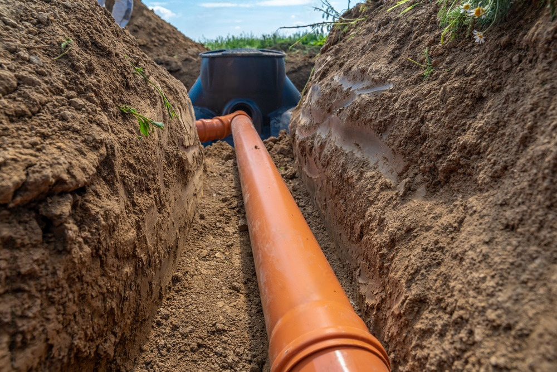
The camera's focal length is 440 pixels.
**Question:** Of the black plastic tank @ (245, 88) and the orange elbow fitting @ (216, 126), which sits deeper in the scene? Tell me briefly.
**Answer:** Looks like the black plastic tank.

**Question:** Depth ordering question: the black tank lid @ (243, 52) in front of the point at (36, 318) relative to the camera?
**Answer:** No

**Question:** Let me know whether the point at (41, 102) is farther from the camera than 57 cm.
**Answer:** Yes

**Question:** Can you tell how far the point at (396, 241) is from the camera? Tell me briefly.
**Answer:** Close to 140 cm.

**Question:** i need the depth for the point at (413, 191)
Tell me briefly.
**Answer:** Looks like 143 cm.

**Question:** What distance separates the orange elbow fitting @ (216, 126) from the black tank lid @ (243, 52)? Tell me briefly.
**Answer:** About 85 cm.

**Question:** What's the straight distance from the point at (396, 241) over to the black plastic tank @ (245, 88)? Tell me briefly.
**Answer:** Approximately 222 cm.

